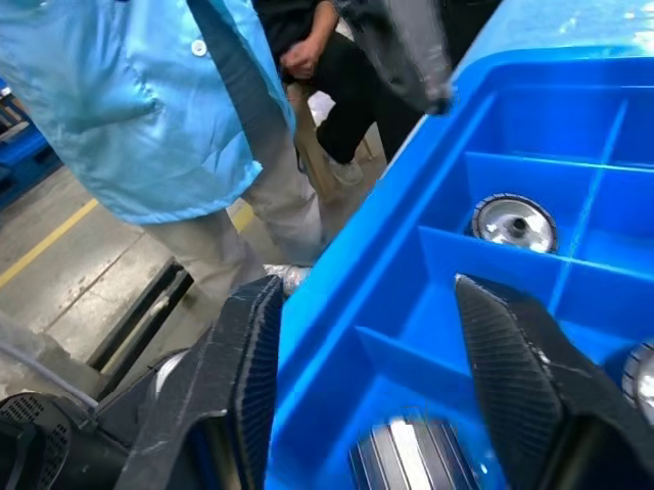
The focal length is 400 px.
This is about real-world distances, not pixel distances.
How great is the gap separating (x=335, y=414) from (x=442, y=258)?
2.94 inches

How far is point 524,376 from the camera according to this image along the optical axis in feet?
0.225

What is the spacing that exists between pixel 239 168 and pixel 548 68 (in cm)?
52.9

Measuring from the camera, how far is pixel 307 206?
0.972 m

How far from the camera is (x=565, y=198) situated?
17.0 cm

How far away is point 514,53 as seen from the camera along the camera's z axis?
7.67 inches

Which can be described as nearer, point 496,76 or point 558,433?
point 558,433

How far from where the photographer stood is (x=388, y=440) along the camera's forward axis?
0.122 meters

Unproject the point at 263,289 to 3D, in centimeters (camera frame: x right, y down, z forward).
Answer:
(-1.2, 1.0, 8.9)

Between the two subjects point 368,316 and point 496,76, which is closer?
point 368,316

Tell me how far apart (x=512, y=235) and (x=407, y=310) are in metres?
0.052

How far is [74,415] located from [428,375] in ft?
0.830

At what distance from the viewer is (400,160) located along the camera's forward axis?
0.174 meters

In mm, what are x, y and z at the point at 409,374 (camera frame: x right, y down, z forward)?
(32, 47, 143)

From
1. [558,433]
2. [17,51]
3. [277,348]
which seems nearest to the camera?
[558,433]

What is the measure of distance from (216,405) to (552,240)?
148 mm

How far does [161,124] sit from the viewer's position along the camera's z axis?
1.747 ft

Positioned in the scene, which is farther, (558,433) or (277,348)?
(277,348)

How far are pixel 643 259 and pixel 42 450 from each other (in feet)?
1.083

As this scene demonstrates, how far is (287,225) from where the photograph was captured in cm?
95.9

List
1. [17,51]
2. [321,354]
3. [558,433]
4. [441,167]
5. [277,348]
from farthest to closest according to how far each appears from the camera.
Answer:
[17,51]
[441,167]
[321,354]
[277,348]
[558,433]

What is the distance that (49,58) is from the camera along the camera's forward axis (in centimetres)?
43.9

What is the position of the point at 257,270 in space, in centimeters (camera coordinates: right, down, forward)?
(-14.9, 6.4, 97.4)
